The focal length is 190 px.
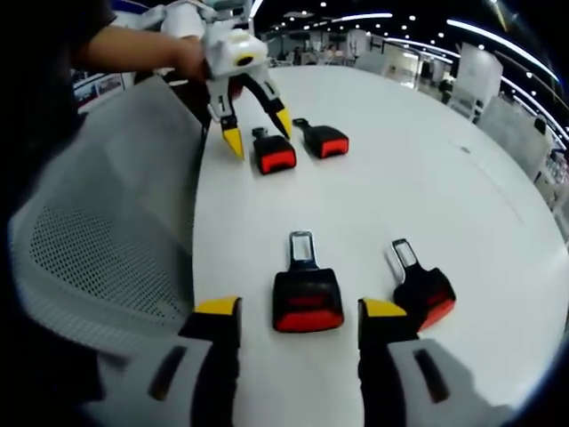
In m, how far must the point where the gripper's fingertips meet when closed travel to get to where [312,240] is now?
0.07

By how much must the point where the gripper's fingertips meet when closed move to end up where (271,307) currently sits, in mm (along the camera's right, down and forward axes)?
(-20, 10, 14)

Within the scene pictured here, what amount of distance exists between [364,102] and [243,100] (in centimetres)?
38.3

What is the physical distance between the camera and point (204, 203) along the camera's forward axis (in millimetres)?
216

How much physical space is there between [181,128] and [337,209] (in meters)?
0.32

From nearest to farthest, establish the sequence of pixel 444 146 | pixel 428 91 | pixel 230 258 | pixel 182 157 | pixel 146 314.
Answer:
pixel 146 314, pixel 230 258, pixel 182 157, pixel 444 146, pixel 428 91

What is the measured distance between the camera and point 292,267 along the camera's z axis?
14.9 cm

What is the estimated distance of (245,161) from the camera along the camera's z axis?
0.27 metres

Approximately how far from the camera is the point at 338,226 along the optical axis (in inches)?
7.31

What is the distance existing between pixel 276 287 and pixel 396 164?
0.25 metres

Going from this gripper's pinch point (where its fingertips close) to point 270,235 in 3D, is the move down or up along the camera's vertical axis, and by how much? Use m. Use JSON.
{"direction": "up", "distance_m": 0.045}

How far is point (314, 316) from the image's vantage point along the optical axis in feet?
0.37

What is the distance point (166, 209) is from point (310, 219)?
0.562 feet

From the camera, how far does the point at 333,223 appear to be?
18.8 cm

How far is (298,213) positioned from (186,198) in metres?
0.17

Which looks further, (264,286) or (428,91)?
(428,91)

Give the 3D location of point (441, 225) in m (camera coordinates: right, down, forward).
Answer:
(0.185, 0.009, 0.177)

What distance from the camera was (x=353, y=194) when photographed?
0.21m

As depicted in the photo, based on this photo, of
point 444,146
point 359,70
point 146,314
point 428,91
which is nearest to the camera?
point 146,314

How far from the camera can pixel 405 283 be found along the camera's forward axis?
12.5cm

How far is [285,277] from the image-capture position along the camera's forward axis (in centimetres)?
13.1

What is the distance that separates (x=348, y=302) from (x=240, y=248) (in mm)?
110

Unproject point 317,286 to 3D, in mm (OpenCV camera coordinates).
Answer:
(19, 48, 123)

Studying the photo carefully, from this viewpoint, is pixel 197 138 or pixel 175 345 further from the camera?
pixel 197 138

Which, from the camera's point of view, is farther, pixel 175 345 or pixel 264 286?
pixel 264 286

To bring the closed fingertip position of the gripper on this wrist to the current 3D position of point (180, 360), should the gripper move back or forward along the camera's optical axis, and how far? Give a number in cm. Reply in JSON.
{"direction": "back", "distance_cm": 8.0}

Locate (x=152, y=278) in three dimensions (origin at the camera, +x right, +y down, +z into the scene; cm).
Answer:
(-12.3, 5.4, 12.7)
